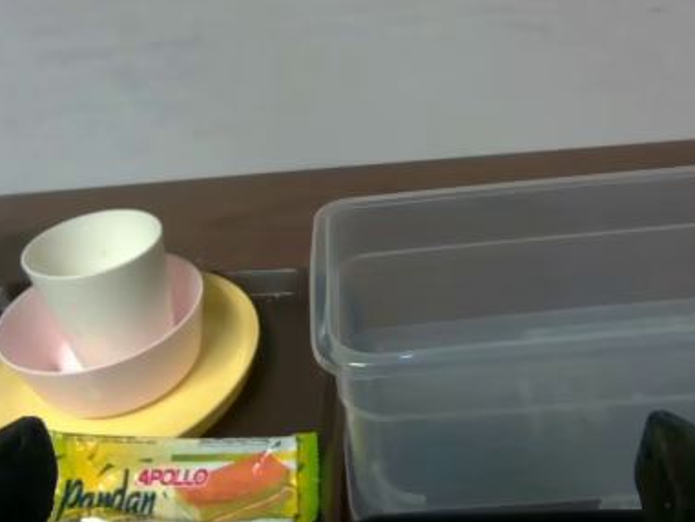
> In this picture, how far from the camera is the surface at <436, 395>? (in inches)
I'd estimate 8.7 in.
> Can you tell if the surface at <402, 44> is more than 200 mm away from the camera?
yes
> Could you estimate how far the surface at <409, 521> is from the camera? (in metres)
0.218 m from the camera.
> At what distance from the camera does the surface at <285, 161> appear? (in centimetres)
I'd say 61.4 cm.
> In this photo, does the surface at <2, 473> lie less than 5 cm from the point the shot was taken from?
no
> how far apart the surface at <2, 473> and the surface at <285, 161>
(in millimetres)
Roughly 546 mm in a straight line.
